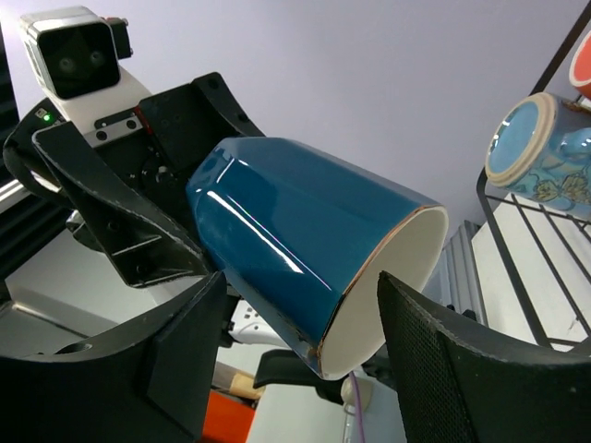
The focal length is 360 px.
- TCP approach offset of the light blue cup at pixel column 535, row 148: 14 centimetres
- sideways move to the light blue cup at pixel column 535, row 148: 18 centimetres to the right
